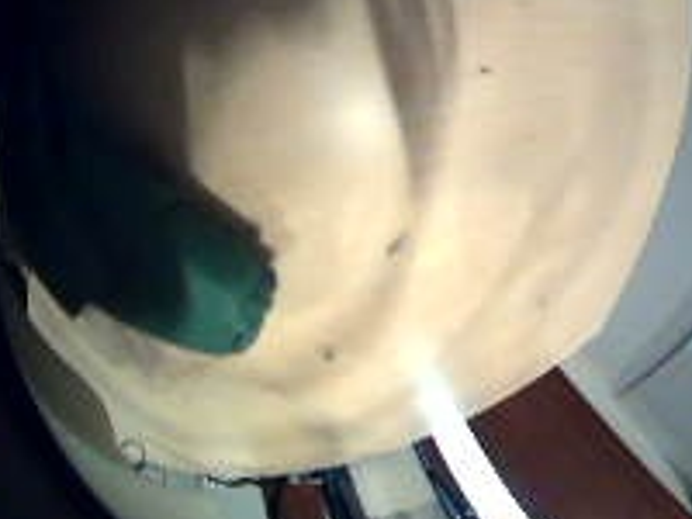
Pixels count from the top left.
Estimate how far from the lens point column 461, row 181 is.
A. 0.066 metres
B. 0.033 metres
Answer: A
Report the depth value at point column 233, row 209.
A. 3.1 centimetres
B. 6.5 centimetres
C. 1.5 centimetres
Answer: B
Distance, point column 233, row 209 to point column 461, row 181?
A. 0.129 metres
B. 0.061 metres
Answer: B
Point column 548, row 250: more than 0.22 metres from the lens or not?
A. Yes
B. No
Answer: B
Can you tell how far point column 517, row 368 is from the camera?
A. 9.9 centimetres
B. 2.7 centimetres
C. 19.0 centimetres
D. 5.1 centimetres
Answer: C
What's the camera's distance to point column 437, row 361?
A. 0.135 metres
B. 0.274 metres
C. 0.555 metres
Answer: A
